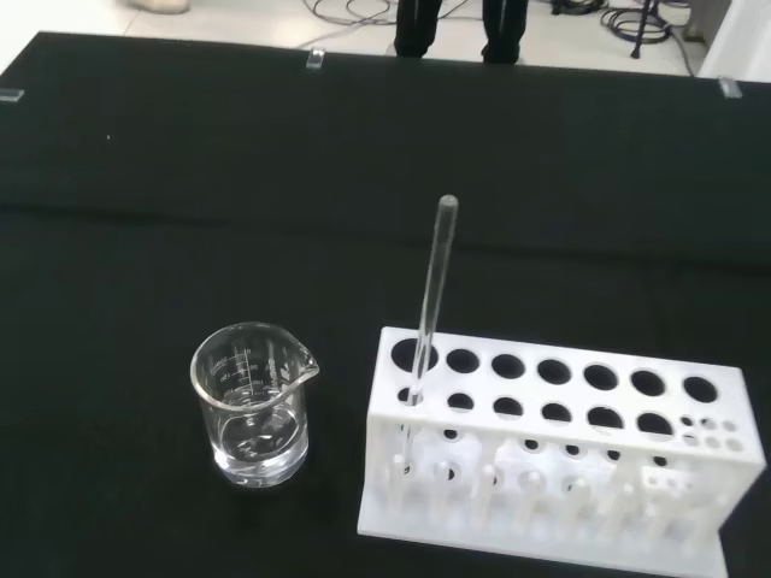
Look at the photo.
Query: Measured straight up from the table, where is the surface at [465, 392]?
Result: 8.7 cm.
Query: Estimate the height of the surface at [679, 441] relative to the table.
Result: 8.6 cm.
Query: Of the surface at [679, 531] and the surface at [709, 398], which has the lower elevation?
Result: The surface at [679, 531].
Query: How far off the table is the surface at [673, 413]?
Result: 8.7 cm.
